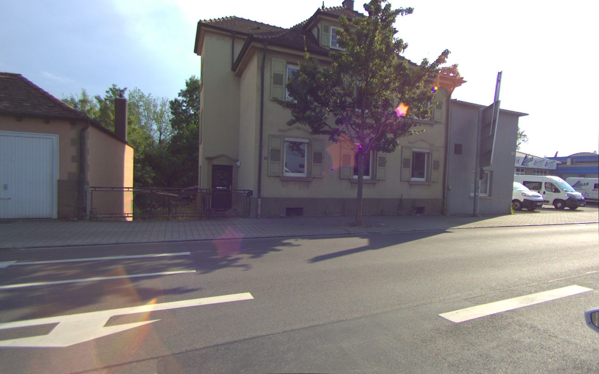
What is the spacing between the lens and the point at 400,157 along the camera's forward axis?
14576 millimetres

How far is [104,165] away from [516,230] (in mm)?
16136

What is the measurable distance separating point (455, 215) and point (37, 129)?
54.0 ft

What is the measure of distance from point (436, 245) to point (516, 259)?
1802mm

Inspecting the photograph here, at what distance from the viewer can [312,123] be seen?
435 inches

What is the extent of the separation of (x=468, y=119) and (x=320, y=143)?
8.72 metres

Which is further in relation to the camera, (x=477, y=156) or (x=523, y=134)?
(x=523, y=134)

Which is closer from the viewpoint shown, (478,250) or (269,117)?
(478,250)

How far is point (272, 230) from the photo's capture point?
9.39 m

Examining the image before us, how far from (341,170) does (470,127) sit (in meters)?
8.08

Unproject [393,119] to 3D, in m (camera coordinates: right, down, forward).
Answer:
(3.33, -2.44, 11.18)

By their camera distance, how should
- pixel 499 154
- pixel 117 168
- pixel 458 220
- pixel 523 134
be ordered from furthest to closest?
pixel 523 134
pixel 499 154
pixel 117 168
pixel 458 220

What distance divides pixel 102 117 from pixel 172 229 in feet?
127

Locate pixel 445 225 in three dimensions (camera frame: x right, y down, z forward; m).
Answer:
(5.41, 1.31, 11.60)

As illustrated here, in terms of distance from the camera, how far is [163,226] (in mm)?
9156

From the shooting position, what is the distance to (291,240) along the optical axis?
790cm

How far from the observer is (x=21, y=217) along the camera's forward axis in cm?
932

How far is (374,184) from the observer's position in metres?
14.2

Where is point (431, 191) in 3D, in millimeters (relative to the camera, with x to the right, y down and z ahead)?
(6550, 119, 15507)

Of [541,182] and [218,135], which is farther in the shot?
[541,182]

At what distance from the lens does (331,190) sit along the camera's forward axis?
1335cm

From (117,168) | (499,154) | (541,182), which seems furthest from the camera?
(541,182)

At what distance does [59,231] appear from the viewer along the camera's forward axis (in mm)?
7866
